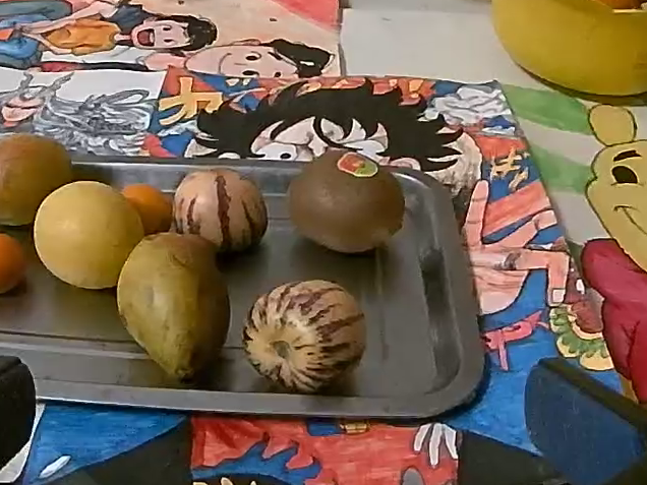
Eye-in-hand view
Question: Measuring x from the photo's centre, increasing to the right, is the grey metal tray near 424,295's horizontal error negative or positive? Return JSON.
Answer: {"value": "positive"}

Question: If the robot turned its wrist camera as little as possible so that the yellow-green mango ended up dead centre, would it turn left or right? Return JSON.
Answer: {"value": "left"}

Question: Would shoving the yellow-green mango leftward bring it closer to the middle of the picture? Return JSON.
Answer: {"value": "no"}

